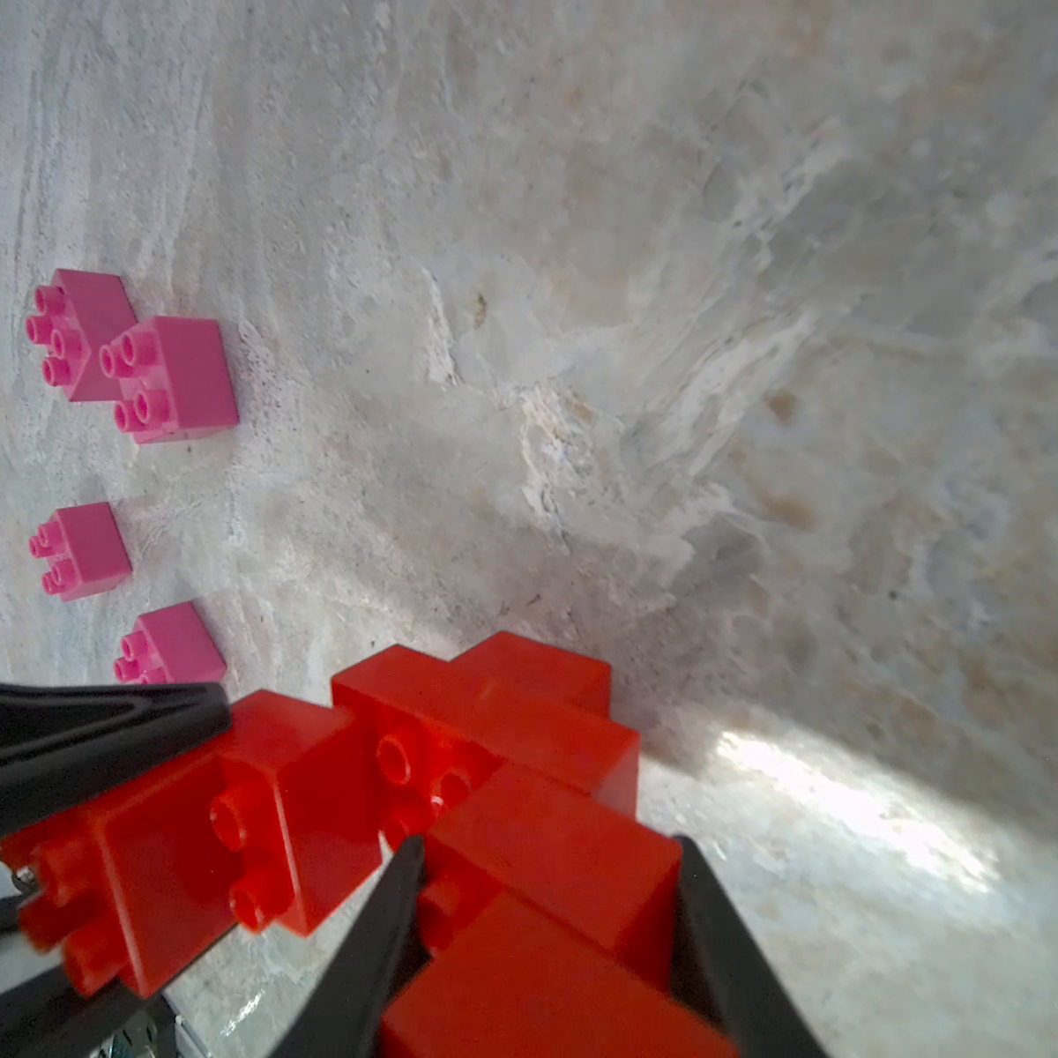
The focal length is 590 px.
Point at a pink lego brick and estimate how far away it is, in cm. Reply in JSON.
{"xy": [79, 541], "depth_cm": 25.0}
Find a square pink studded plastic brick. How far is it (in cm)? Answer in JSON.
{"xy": [167, 648], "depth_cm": 22.1}
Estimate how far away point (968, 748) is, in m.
0.096
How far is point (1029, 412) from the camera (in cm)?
8.4
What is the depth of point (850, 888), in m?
0.111
